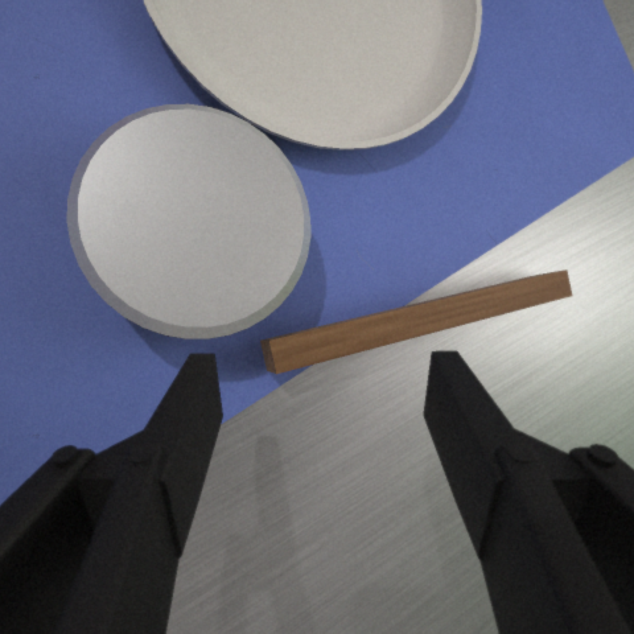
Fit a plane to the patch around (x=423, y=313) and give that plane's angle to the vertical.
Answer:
Roughly 90 degrees
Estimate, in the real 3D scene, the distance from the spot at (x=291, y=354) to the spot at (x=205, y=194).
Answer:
Roughly 6.9 cm
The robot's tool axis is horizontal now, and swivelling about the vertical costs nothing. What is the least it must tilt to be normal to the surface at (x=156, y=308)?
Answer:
Roughly 90 degrees
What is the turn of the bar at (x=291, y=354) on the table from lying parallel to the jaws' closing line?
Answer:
Roughly 12 degrees
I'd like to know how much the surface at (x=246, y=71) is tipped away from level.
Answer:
Roughly 0 degrees
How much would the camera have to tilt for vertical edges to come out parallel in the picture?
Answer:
Roughly 71 degrees
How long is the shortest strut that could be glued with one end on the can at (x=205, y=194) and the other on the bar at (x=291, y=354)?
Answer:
Roughly 0.9 cm
